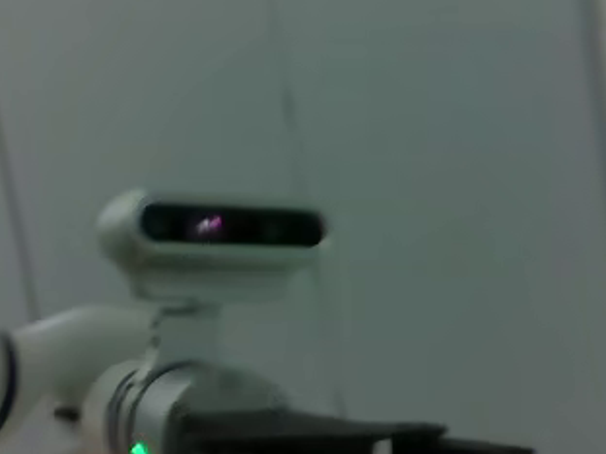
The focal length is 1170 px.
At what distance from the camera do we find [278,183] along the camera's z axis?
1.366m

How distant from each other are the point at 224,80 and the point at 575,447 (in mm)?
591

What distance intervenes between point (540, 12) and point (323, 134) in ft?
0.913

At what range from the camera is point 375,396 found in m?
1.385

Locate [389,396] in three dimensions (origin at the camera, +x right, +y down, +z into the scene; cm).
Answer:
(10.2, 20.1, 138.3)

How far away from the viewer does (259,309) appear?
1.388 meters

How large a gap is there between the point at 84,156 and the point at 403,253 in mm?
391

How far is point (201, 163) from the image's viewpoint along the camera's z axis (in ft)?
4.507

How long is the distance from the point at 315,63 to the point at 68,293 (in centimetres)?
40.3

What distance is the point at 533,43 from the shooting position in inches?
51.90

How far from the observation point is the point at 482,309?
135.7 cm

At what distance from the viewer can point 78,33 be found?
1.374 metres

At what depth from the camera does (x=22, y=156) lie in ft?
4.576

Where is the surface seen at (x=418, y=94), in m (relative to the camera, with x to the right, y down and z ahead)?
(0.132, -0.152, 1.339)

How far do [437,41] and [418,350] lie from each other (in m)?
0.357

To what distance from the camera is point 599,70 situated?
1306 millimetres

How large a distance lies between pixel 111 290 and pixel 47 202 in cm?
12.8

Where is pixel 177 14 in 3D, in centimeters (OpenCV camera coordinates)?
(-14.4, -24.4, 136.0)
